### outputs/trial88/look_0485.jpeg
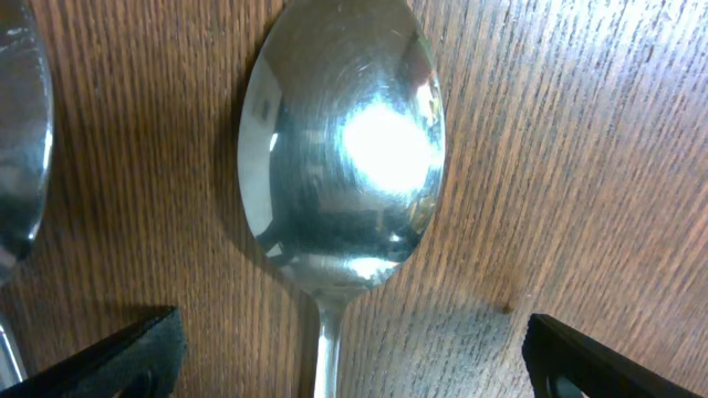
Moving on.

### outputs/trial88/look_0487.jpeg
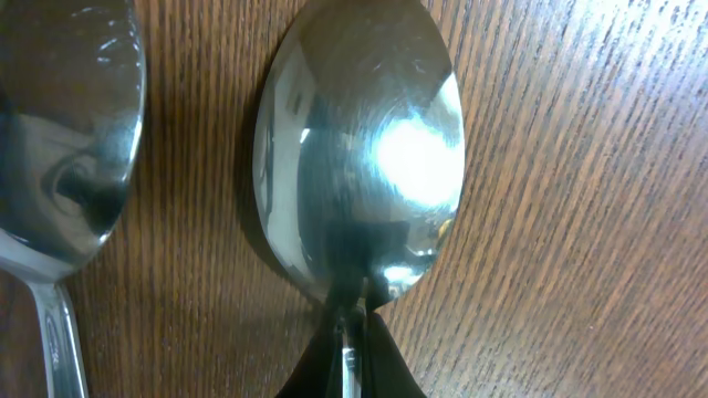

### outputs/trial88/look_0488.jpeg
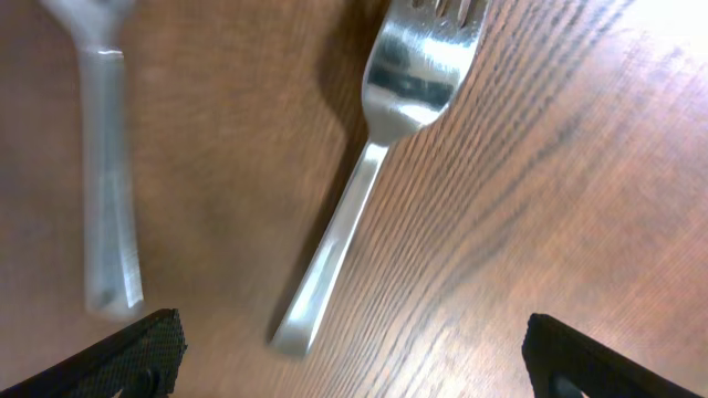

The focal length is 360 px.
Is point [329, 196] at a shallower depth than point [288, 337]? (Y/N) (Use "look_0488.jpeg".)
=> Y
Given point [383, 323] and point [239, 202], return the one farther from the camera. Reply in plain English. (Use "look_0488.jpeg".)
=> point [383, 323]
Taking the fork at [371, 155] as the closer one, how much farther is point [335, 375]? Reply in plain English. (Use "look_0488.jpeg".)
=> Looks like 57 millimetres.
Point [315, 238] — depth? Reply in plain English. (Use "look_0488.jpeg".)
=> The depth is 143 millimetres.
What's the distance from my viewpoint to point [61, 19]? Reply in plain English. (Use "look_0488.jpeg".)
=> I'd say 106 millimetres.
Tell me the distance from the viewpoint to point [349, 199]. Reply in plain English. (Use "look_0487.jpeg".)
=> 75 millimetres or so.
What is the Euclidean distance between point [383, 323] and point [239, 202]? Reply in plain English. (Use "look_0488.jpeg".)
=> Close to 86 millimetres.
